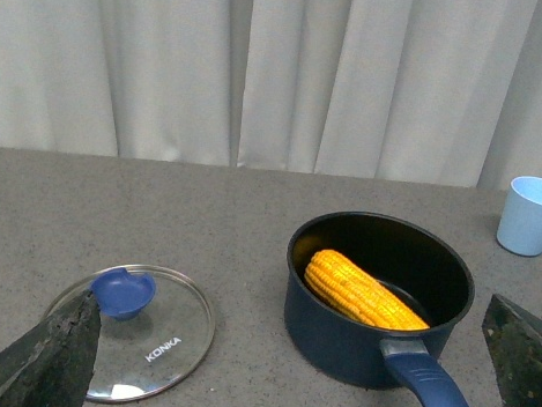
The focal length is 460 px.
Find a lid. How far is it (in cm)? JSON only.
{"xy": [157, 331], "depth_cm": 45.0}
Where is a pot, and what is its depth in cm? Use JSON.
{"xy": [409, 259], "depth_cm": 49.0}
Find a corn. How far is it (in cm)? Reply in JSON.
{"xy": [334, 279], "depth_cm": 44.8}
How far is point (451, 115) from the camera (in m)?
0.671
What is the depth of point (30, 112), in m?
0.719
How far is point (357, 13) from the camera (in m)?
0.591
